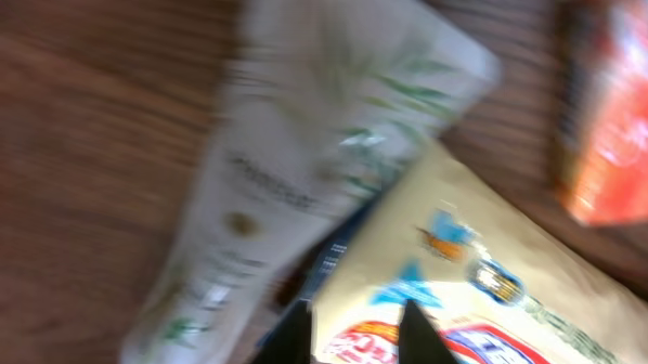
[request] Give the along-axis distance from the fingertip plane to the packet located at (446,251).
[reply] Around 1.6 inches
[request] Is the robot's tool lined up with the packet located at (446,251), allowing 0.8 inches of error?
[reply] No
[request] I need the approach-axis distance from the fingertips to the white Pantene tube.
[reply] Around 1.6 inches
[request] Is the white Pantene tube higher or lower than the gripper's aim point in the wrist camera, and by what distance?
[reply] 2.3 inches up
